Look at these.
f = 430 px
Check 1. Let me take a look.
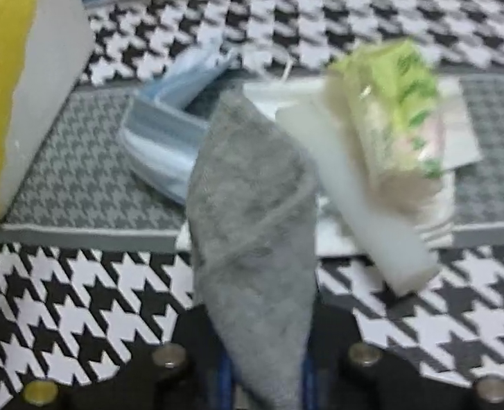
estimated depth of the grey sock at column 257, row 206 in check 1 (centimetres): 8.9
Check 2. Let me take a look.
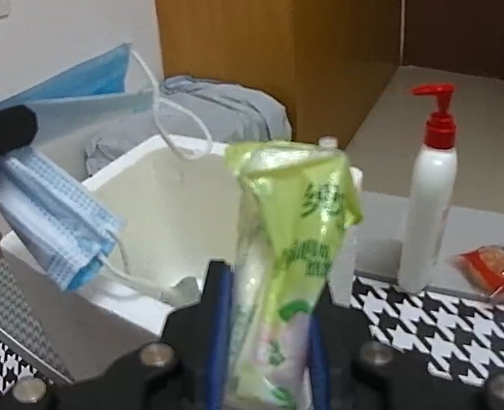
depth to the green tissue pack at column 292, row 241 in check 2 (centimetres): 10.6
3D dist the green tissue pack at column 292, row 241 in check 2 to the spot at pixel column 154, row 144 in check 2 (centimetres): 25.4
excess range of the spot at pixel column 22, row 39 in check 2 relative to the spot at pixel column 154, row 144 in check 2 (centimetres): 71.7
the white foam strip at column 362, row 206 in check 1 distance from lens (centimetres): 16.3
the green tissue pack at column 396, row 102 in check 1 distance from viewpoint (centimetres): 16.1
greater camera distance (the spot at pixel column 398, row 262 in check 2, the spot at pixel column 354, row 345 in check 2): spot at pixel column 398, row 262 in check 2
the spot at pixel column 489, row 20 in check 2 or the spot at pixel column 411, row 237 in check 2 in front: spot at pixel column 411, row 237 in check 2
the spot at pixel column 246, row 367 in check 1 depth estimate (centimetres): 8.0
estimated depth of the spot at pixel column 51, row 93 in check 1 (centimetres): 24.0
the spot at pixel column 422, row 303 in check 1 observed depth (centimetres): 15.2
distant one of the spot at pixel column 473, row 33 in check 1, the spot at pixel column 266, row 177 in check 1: spot at pixel column 473, row 33 in check 1
